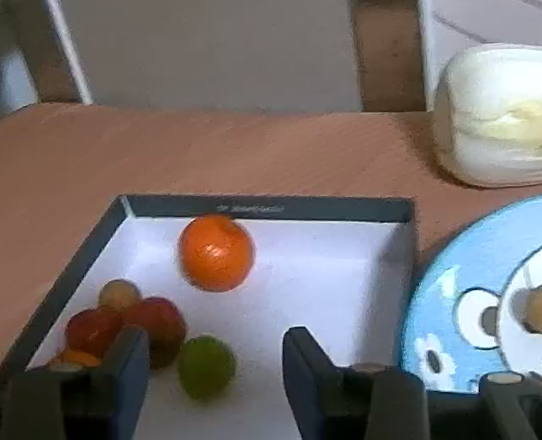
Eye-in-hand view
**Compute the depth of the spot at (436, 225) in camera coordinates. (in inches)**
14.1 in

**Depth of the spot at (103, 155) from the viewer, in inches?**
19.4 in

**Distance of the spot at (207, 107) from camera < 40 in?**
yes

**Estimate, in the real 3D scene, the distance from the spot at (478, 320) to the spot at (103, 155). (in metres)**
0.329 m

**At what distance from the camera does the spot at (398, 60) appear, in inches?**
19.3 in

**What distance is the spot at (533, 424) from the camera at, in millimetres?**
86 mm

